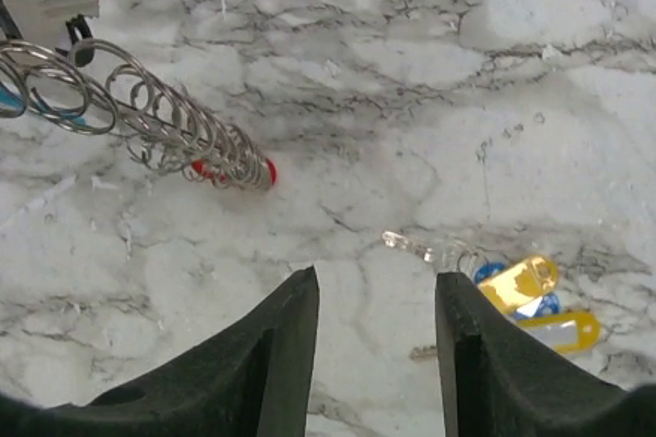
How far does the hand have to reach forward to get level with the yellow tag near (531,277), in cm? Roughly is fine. About 9 centimetres.
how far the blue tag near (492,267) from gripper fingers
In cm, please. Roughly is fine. About 18 centimetres.
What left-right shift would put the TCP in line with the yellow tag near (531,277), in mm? 77 millimetres to the right.
